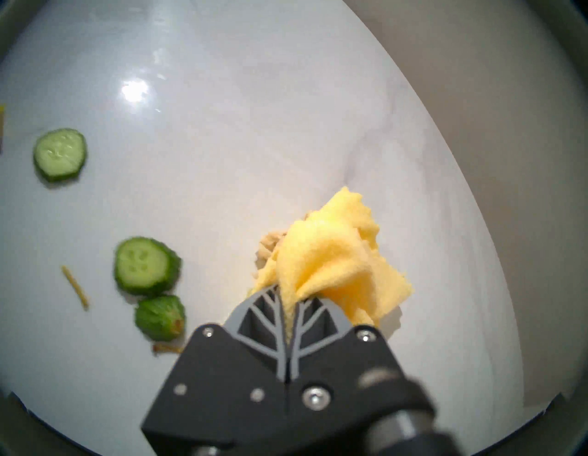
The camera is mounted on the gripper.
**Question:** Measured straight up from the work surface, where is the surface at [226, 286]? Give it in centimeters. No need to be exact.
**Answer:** About 0 cm.

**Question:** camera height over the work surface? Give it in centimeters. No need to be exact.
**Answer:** About 12 cm.

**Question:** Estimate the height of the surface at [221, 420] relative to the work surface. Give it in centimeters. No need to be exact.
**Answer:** About 6 cm.

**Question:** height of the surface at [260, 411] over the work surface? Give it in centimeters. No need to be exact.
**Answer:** About 6 cm.

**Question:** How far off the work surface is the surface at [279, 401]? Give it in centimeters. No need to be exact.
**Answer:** About 7 cm.

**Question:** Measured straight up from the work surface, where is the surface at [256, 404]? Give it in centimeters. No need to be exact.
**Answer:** About 6 cm.

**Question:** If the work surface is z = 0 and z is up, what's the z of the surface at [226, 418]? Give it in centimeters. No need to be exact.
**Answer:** About 6 cm.

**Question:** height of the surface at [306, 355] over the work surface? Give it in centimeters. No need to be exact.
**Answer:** About 6 cm.

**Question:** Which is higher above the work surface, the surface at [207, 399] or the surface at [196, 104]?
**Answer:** The surface at [207, 399].

